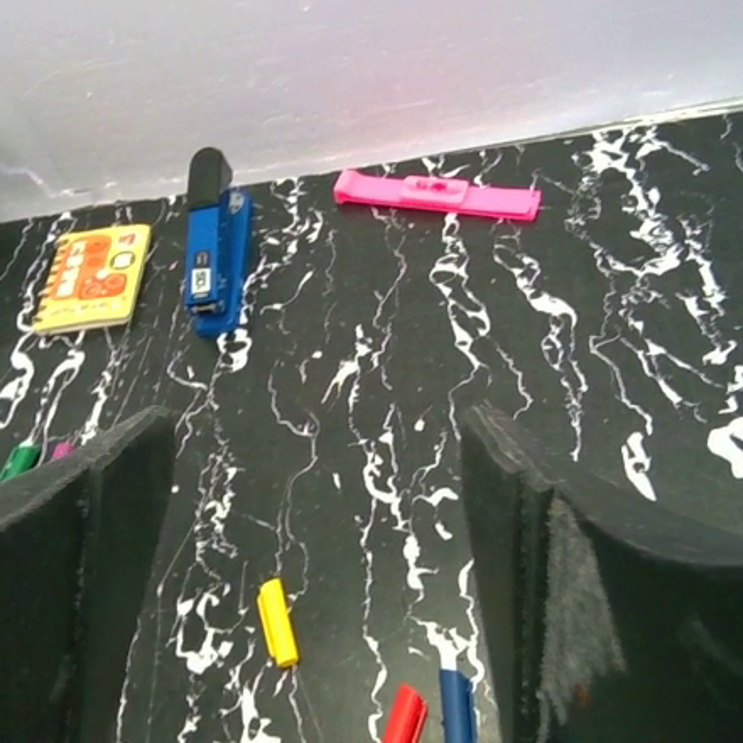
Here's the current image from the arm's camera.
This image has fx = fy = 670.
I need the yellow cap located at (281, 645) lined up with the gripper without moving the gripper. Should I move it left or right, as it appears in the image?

right

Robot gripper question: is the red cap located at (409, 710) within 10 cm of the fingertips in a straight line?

No

